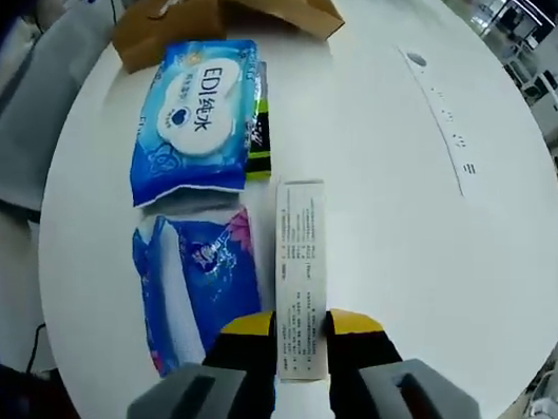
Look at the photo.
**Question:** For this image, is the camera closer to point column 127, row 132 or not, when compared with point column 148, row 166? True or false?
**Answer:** False.

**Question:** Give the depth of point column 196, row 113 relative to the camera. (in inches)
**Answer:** 6.6

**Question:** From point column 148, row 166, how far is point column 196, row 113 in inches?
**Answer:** 2.4

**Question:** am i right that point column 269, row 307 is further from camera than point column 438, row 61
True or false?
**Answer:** False.

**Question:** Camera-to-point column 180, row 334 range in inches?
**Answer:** 4.2

